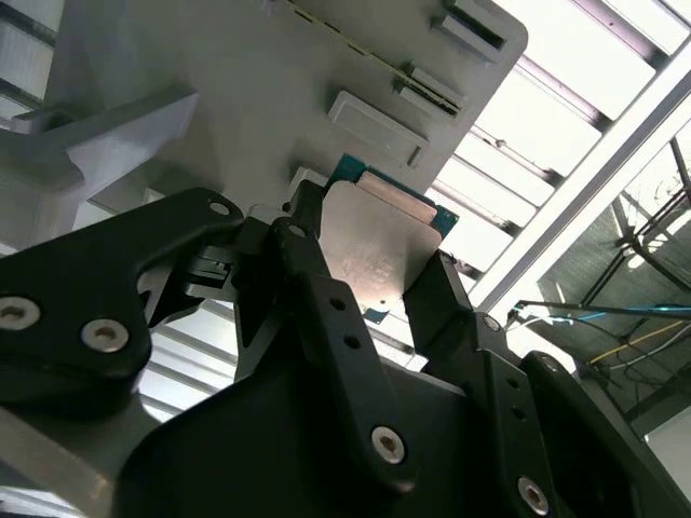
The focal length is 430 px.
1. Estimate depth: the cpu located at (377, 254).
about 14.3 centimeters
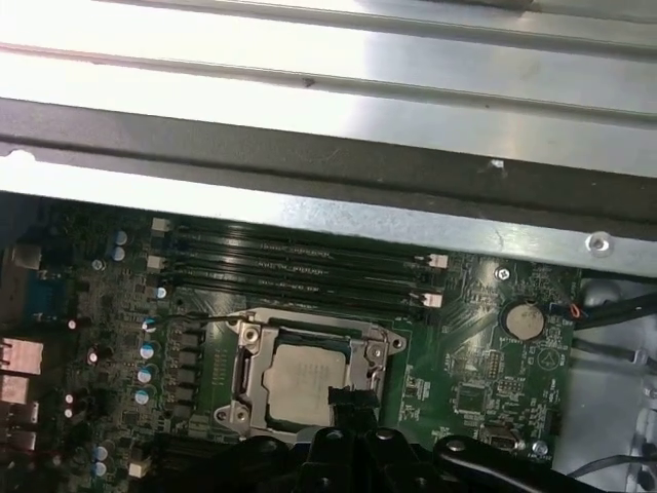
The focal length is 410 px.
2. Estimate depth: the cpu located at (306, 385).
about 22.6 centimeters
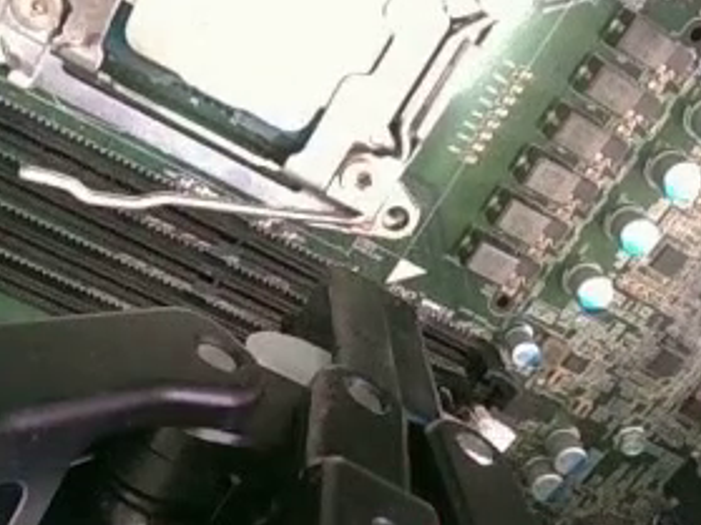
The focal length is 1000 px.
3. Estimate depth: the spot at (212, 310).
about 21.9 centimeters
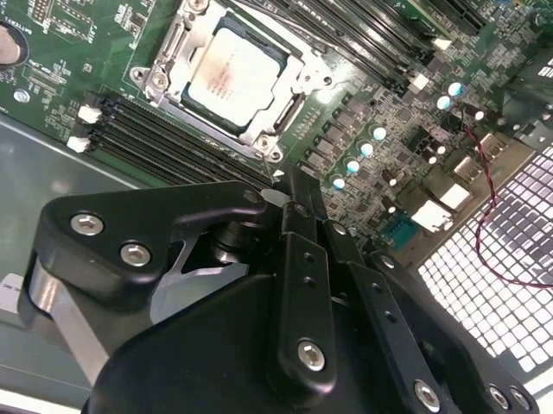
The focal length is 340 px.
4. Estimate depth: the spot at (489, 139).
about 21.3 centimeters
